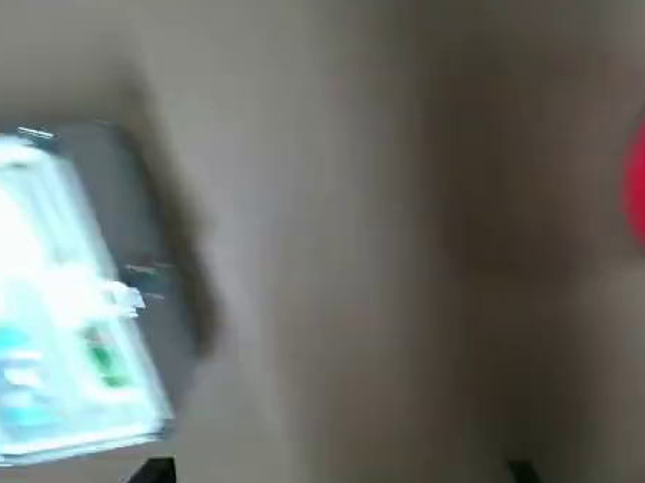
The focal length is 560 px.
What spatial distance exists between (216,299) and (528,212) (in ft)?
1.033

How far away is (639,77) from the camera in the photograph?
0.477 meters

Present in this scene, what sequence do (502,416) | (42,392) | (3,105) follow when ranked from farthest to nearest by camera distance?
(502,416) > (3,105) > (42,392)

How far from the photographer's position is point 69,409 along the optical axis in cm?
48.6

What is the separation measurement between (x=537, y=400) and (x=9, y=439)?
0.511 metres

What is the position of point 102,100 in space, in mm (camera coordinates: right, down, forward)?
(-189, -120, 509)

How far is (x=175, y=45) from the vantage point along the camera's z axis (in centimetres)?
49.3

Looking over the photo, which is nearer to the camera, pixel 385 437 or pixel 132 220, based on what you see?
pixel 132 220

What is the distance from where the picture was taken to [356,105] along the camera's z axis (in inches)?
19.64

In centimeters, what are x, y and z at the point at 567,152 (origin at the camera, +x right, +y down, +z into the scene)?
(22.5, -8.2, 49.9)

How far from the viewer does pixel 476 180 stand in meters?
0.512

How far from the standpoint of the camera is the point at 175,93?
50.4 centimetres

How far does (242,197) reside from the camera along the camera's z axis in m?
0.528

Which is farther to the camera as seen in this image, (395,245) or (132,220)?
(395,245)

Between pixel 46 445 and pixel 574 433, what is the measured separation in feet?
1.740

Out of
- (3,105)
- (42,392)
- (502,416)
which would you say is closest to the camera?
(42,392)

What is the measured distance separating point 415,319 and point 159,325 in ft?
0.801

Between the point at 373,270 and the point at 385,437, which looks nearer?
the point at 373,270

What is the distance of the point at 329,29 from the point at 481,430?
0.437 m

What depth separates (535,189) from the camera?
0.511m

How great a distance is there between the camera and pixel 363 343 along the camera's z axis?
56.6 centimetres

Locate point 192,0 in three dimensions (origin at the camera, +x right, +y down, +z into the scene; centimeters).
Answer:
(-10.5, -19.6, 48.2)

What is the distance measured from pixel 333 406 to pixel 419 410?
9.4 centimetres
